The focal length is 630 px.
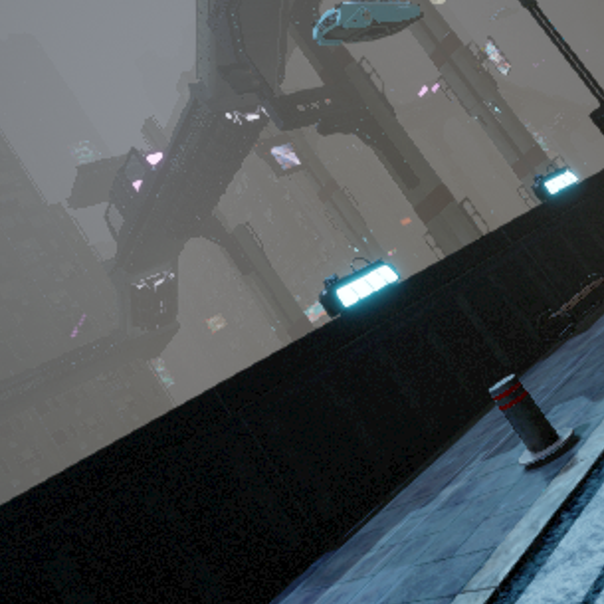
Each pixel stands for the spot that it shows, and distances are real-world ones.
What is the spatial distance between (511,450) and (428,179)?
28170 mm

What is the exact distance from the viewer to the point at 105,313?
64378mm

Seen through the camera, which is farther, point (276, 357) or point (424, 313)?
point (424, 313)

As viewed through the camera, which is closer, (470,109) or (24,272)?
(470,109)

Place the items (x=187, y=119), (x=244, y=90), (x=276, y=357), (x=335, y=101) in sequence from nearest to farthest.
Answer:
(x=276, y=357) → (x=244, y=90) → (x=335, y=101) → (x=187, y=119)

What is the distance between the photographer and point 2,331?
57.2 m

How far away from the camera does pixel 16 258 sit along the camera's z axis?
61.1 metres

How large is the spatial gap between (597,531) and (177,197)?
128ft

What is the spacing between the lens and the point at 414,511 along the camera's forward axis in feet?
17.7

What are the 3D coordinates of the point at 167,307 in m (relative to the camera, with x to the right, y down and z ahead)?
(-10.49, 0.54, 50.36)

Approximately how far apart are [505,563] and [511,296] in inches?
266

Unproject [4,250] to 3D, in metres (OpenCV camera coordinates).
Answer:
(-28.47, -4.87, 62.52)

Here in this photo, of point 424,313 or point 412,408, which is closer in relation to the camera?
point 412,408

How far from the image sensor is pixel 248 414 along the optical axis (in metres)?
6.48

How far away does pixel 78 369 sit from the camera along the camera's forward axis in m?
49.7

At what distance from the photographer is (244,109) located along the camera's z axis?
114 feet

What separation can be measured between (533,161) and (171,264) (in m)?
28.1

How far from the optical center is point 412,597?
359cm

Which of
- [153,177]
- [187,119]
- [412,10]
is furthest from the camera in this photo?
[153,177]

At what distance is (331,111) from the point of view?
3122cm

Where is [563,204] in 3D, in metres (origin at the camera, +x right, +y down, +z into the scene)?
(4.88, -1.79, 11.63)

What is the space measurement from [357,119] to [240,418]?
1106 inches

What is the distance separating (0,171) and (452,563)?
72.3 metres
